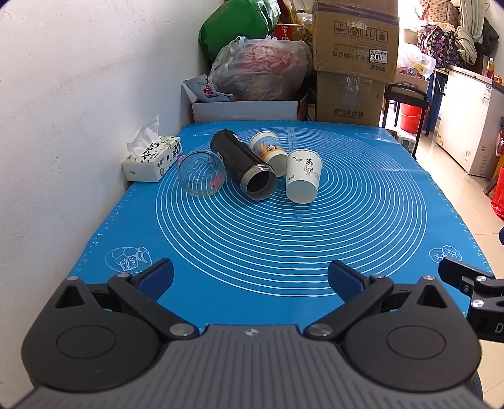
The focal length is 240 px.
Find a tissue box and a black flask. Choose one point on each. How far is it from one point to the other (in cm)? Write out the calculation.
Tissue box: pixel (163, 152), depth: about 45.6 cm
Black flask: pixel (254, 176), depth: about 37.3 cm
Offset across the image: about 19.9 cm
Depth offset = 45.6 - 37.3 = 8.3 cm
Straight-line distance = sqrt(offset across the image^2 + depth offset^2) = sqrt(19.9^2 + 8.3^2) = 21.6 cm
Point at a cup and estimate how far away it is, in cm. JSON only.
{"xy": [303, 162], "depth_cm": 36.9}
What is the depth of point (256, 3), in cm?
61.7
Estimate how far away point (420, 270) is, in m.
0.249
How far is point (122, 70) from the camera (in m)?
0.383
